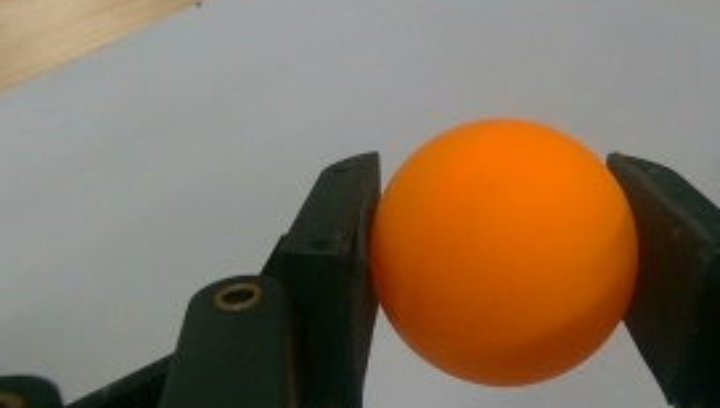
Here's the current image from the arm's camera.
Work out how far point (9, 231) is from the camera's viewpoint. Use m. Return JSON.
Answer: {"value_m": 0.266}
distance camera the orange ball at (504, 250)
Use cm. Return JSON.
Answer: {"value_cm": 7.7}
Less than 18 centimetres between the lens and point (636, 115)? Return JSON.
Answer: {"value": false}
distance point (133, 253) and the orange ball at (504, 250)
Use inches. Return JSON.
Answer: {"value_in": 8.7}
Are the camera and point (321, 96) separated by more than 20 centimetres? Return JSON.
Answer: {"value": true}
